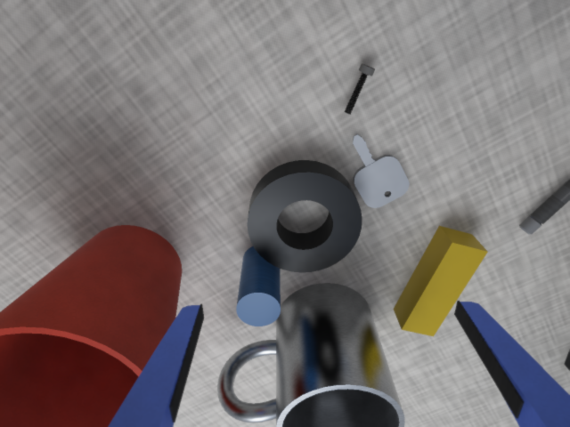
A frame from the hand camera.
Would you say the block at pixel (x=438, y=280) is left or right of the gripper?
right
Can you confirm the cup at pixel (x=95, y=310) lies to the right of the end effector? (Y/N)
N
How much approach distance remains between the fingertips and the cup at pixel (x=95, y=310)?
~2.6 cm
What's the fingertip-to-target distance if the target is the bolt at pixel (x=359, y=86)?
~12.1 cm
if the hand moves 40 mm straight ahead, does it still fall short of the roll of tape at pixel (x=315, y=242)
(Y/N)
Y
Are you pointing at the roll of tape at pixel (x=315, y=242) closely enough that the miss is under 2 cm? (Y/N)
N
